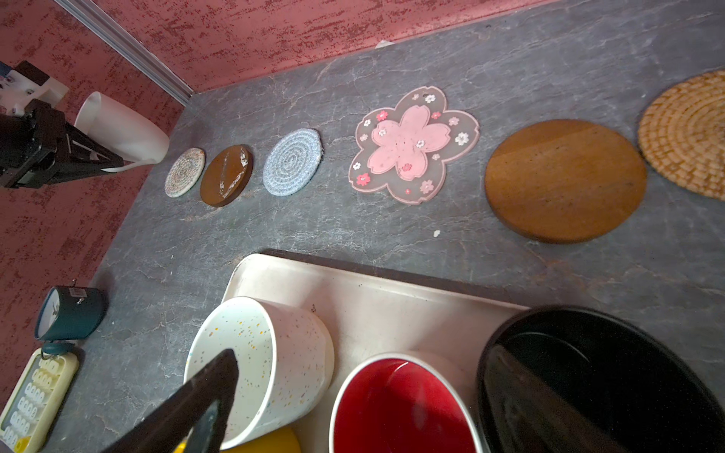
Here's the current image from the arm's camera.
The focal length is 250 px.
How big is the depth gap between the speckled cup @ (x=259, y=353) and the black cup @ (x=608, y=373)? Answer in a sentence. The depth of the speckled cup @ (x=259, y=353) exceeds that of the black cup @ (x=608, y=373) by 0.106 meters.
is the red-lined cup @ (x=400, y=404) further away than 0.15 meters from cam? yes
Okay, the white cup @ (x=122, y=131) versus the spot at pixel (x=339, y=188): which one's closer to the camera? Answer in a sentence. Between the white cup @ (x=122, y=131) and the spot at pixel (x=339, y=188), the one that comes first in depth is the spot at pixel (x=339, y=188).
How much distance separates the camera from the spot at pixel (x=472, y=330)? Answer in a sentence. The z-distance from the camera to the spot at pixel (x=472, y=330) is 0.206 meters.
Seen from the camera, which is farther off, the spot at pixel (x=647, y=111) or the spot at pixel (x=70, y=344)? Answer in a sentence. Between the spot at pixel (x=647, y=111) and the spot at pixel (x=70, y=344), the more distant from the lens is the spot at pixel (x=70, y=344).
